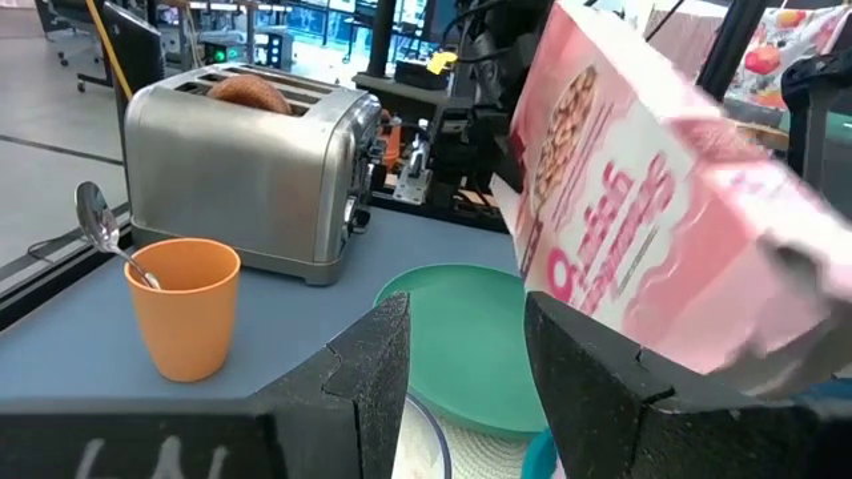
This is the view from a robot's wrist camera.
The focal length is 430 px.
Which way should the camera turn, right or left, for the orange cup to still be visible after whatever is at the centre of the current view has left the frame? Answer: Left.
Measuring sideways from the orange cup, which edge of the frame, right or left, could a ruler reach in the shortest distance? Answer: Left.
